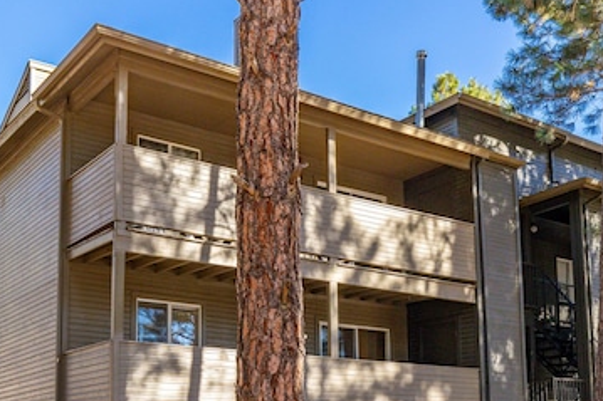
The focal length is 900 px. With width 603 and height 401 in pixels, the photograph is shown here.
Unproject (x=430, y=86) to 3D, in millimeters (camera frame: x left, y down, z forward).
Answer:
(-5355, -4720, 38184)

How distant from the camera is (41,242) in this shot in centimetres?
1420

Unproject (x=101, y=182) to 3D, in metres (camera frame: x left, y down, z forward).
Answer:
(2.80, -0.26, 12.60)

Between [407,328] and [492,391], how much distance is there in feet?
8.36

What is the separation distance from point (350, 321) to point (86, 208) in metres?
6.13

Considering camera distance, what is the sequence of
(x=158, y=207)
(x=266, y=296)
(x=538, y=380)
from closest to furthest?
(x=266, y=296)
(x=158, y=207)
(x=538, y=380)

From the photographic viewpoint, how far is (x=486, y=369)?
1604 centimetres

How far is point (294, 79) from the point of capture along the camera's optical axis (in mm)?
6429

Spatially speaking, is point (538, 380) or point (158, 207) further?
point (538, 380)

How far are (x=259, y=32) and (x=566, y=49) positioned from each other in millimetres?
11041

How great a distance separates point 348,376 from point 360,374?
0.27 meters

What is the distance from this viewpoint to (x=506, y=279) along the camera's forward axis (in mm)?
16976

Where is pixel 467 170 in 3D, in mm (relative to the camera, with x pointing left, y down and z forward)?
(-3140, -562, 17324)

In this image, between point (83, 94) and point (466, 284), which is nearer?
point (83, 94)

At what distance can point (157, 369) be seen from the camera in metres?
12.0

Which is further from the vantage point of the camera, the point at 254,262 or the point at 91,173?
the point at 91,173

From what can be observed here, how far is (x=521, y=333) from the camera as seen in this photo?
1680cm

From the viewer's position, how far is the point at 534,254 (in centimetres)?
1956

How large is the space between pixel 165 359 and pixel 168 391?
1.42 feet

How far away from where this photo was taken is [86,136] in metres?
14.2

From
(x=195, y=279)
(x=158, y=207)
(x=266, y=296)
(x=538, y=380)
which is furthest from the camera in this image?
(x=538, y=380)

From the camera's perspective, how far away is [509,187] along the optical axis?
17578 mm

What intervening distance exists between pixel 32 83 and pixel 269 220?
12.8 metres
